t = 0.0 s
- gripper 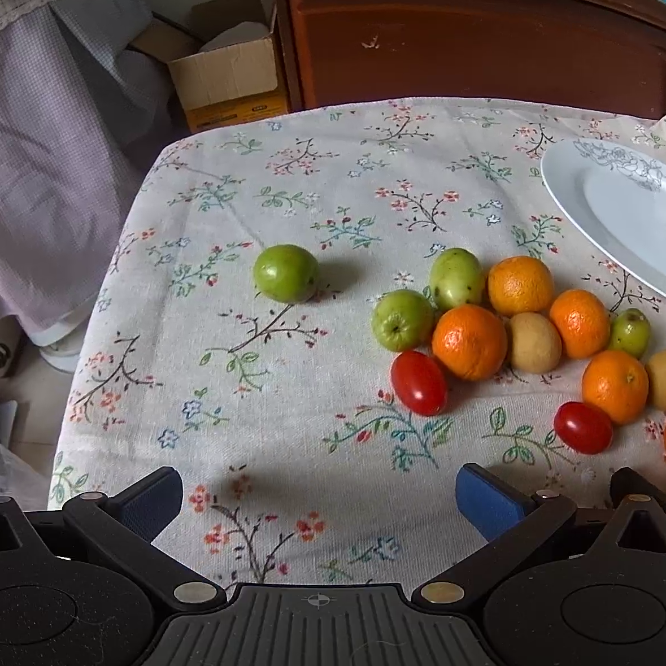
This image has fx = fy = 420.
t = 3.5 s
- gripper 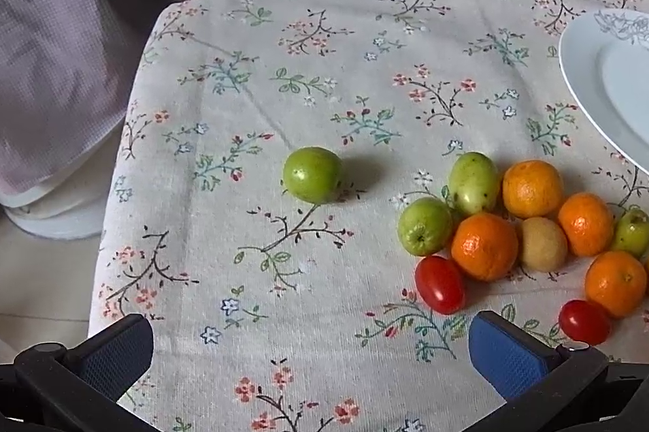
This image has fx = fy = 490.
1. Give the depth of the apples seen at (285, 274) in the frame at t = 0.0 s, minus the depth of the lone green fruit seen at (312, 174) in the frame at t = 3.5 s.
-4.9 centimetres
